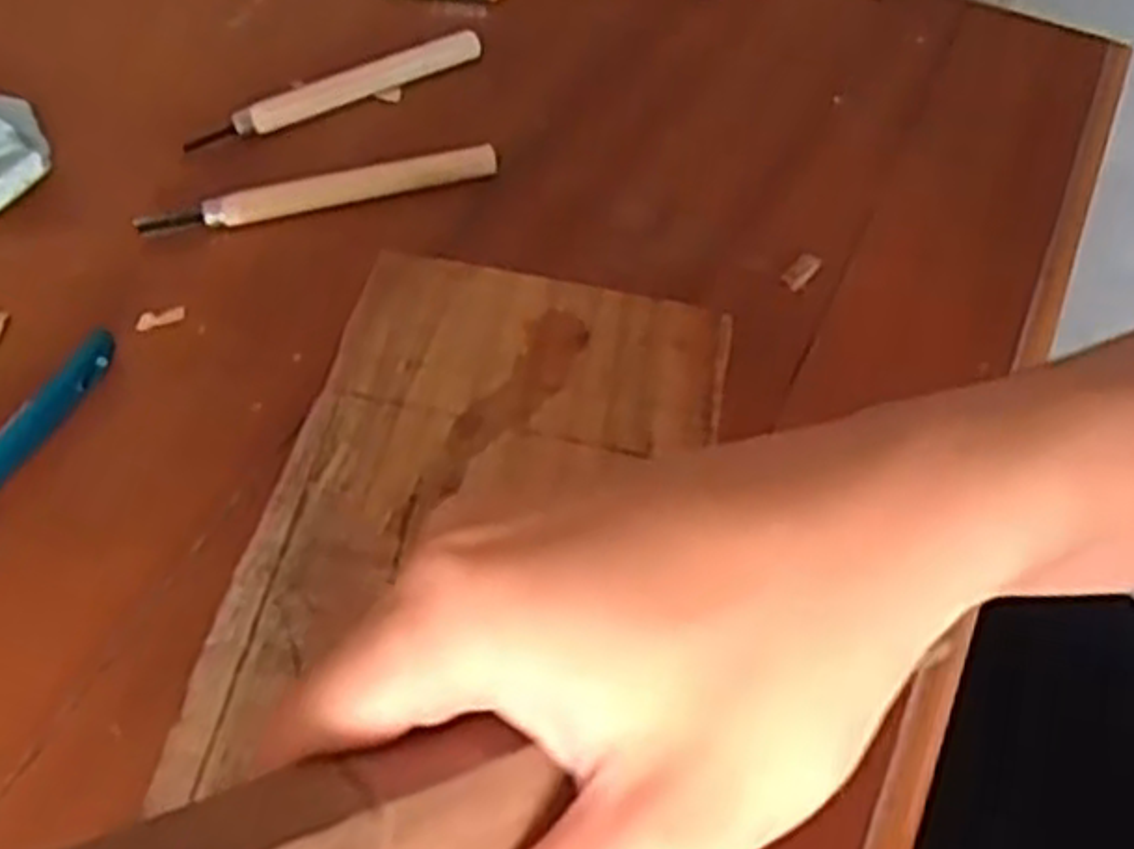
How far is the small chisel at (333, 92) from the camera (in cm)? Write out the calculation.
Edges: (184, 146), (480, 43)
True size ≈ 12.4 cm
Size in the image = √((480 − 184)² + (146 − 43)²) = 313 px
Focal length ≈ 1230 px
Distance from the camera = focal length × true size / size in the image = 1230 × 12.4 / 313 = 48.7 cm
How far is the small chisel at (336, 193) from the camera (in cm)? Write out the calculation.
Edges: (136, 229), (496, 159)
True size ≈ 13.2 cm
Size in the image = √((496 − 136)² + (229 − 159)²) = 367 px
Distance from the camera = focal length × true size / size in the image = 1230 × 13.2 / 367 = 44.2 cm
